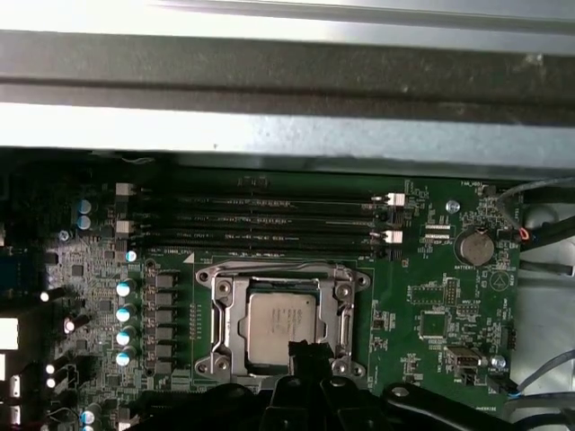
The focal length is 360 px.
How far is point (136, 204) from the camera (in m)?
0.197
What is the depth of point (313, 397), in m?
0.105
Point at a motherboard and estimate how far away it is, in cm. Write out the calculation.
Location: (186, 273)
Edge pixels: (41, 300), (517, 279)
Span in the image = sqrt((517 - 41)^2 + (300 - 279)^2) = 476 px
True span ≈ 28.0 cm
Depth = focal length * true span / span in the image = 360 * 28.0 / 476 = 21.2 cm
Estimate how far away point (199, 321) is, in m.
0.212
